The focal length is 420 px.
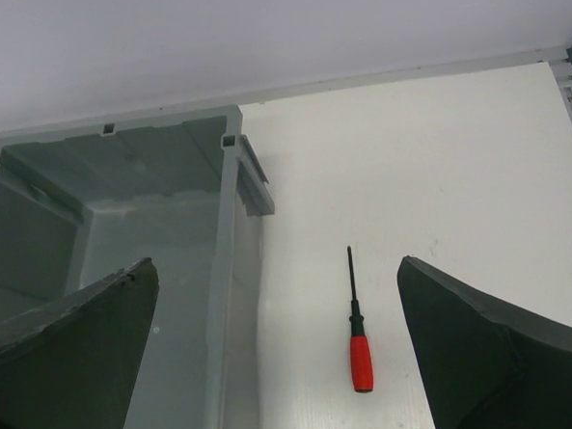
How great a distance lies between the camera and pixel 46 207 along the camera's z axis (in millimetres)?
516

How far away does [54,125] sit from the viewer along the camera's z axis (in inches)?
27.52

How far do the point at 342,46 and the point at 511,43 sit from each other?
0.763ft

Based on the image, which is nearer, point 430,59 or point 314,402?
point 314,402

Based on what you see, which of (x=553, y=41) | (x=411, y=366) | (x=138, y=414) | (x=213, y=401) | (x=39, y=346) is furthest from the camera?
(x=553, y=41)

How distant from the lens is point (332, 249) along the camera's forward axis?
1.682 ft

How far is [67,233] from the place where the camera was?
54.9cm

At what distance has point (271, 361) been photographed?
47.2 centimetres

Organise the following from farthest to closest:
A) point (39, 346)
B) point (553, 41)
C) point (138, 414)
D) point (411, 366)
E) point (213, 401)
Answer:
point (553, 41) > point (138, 414) > point (411, 366) > point (213, 401) > point (39, 346)

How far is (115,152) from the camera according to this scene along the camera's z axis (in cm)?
47.1

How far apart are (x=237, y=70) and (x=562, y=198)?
454mm

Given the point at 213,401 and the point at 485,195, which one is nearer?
the point at 213,401

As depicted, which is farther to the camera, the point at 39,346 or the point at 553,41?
the point at 553,41

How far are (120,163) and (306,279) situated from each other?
26.2cm

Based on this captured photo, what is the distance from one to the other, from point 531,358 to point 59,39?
0.637 m

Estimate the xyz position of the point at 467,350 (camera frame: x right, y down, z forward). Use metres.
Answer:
(0.042, 0.032, 0.096)

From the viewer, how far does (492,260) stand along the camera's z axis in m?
0.471

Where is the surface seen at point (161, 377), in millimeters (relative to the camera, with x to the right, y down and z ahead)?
(-147, 192, 486)

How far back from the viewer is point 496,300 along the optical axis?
10.0 cm

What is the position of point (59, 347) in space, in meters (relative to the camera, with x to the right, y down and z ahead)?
(-0.046, 0.027, 0.083)

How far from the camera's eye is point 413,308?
0.440ft

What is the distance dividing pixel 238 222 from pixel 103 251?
253 millimetres

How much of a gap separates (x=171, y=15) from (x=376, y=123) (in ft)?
0.990
